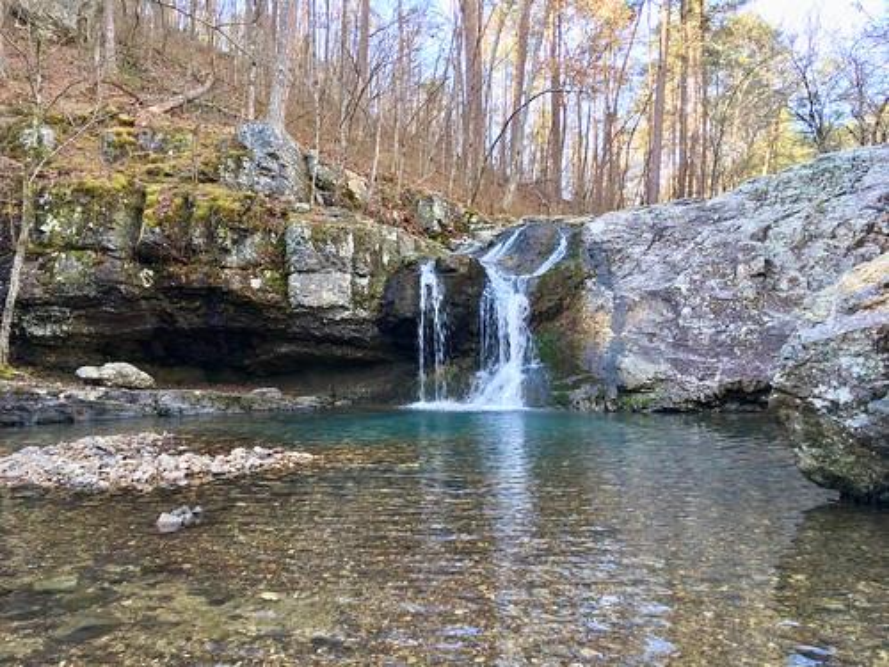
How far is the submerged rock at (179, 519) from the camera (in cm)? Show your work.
Edges: (154, 526), (203, 510)
True size ≈ 40.5 cm
Size in the image = √((203 - 154)² + (526 - 510)²) = 52 px
Focal length ≈ 730 px
Depth = focal length · true size / size in the image = 730 · 40.5 / 52 = 568.6 cm
